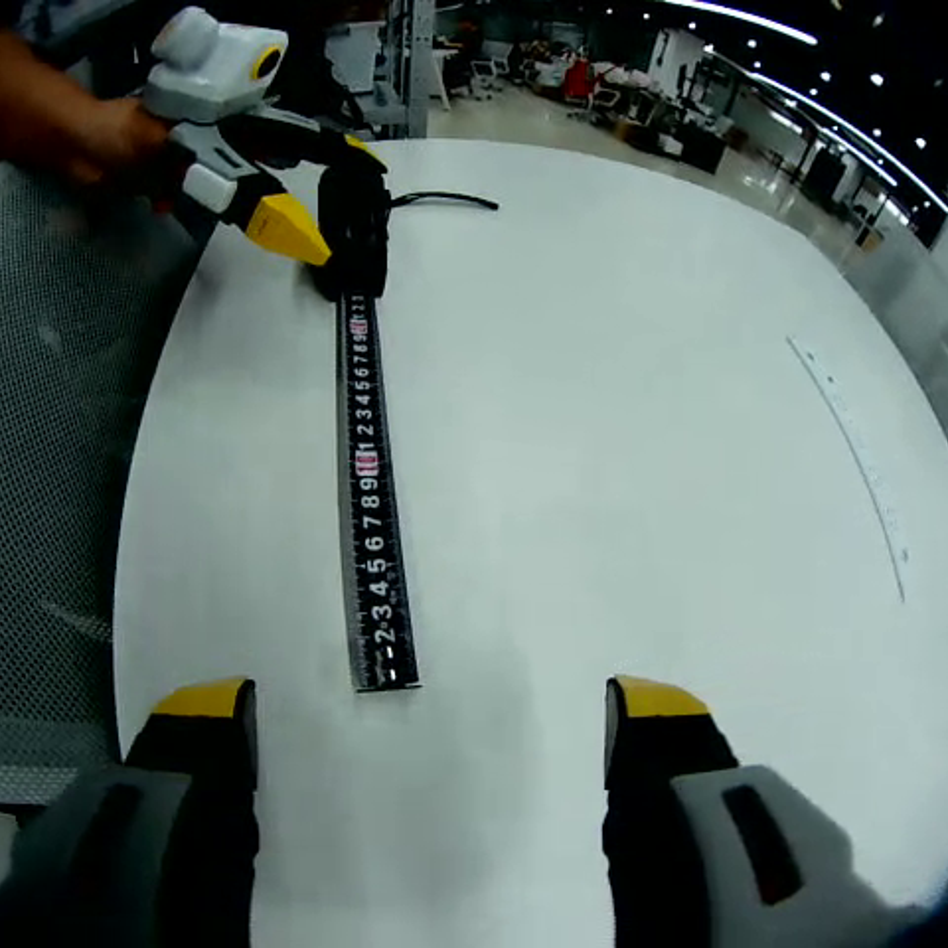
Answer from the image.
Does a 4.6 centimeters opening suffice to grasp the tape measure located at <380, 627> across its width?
Yes.
